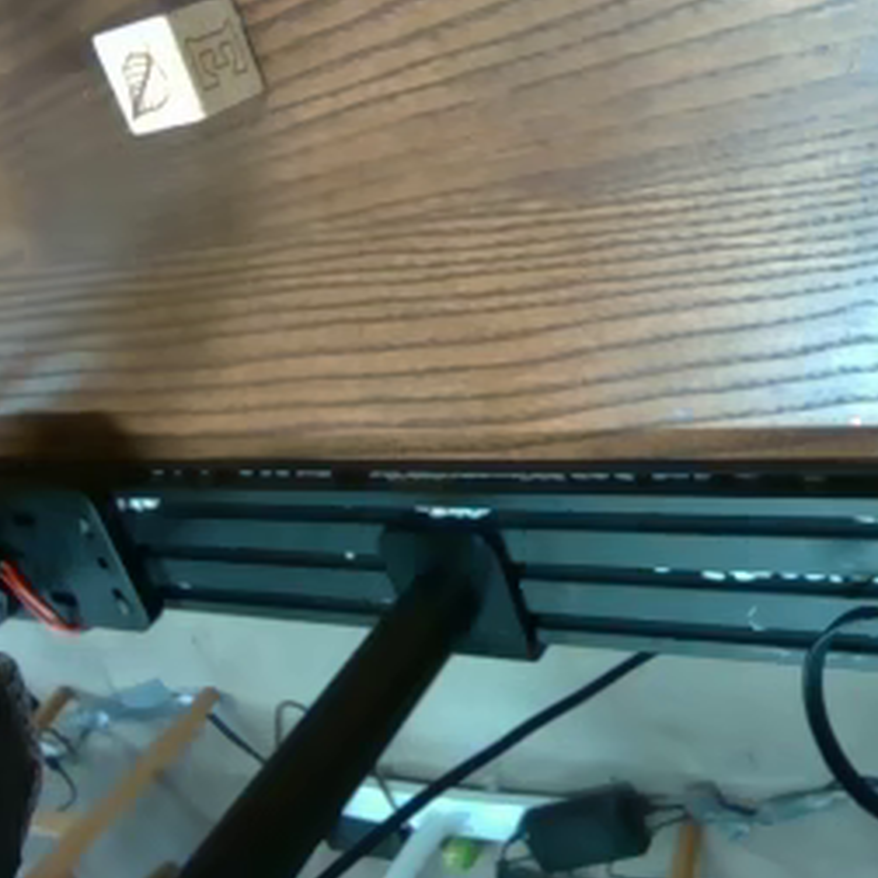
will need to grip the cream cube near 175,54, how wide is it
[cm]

Around 4.0 cm

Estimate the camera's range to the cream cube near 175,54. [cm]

Around 31.6 cm

